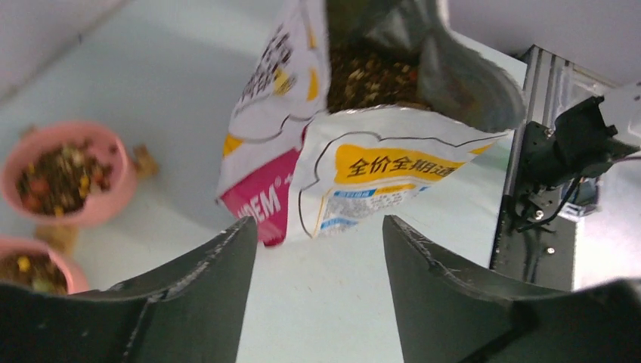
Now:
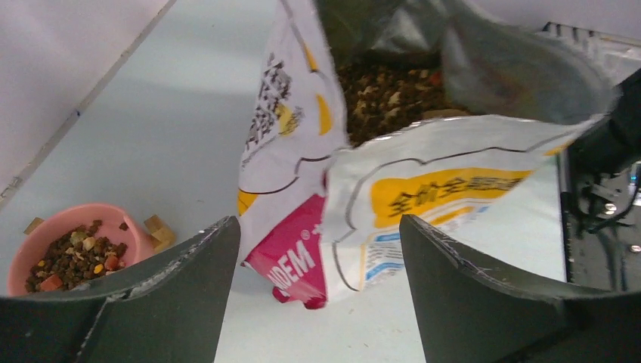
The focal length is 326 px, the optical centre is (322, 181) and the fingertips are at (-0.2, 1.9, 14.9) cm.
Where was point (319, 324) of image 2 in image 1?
[273, 261]
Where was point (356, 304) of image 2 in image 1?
[308, 248]
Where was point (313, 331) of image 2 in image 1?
[267, 267]
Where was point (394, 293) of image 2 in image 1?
[340, 247]
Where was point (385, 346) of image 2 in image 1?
[327, 294]
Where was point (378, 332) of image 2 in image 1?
[322, 279]
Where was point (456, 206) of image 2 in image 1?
[401, 181]
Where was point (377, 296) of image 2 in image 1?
[327, 246]
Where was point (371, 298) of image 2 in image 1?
[321, 246]
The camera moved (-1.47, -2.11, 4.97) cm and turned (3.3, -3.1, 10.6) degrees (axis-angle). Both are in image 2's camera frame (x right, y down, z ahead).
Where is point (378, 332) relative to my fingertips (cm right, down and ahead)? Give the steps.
Match in image 1: (322, 279)
Lens distortion: small
Without the rotation = (322, 279) rotated by (-3.3, 3.1, -10.6) degrees = (360, 297)
Shift in y = 297 - 332 = -35 px
Pixels from centre = 297 - 181 = 116 px
Depth = (focal length · move down - pixels from centre · move ahead) / shift = (326 · (-2.11) - 116 · 4.97) / (-35) = (-687.86 - 576.52) / (-35) = -1264.38 / (-35) = 36.1 cm
Right of the camera = (x - centre x) · depth / focal length = (378 - 322) · 36.1 / 326 = 6.2 cm
Down from the camera = (y - centre y) · depth / focal length = (332 - 181) · 36.1 / 326 = 16.7 cm
From the fingertips = (right, down, depth) - fingertips = (6.2, 16.7, 36.1) - (-0.2, 1.9, 14.9) = (6.4, 14.8, 21.2) cm
Between the fingers? no
